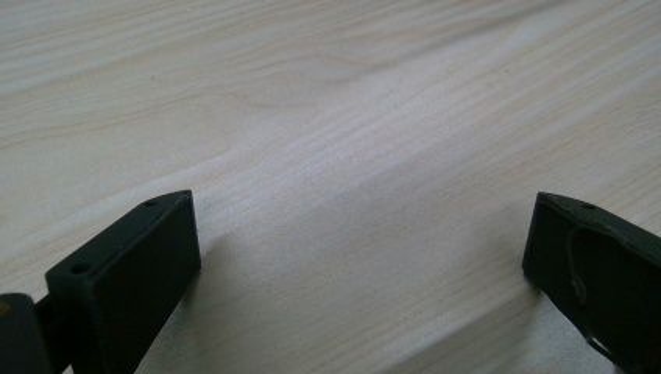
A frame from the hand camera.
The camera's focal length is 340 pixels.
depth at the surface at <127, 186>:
11cm
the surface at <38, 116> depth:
12cm
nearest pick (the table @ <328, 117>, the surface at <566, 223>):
The surface at <566, 223>
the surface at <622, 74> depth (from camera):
13cm
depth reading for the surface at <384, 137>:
12cm
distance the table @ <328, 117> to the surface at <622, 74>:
12cm
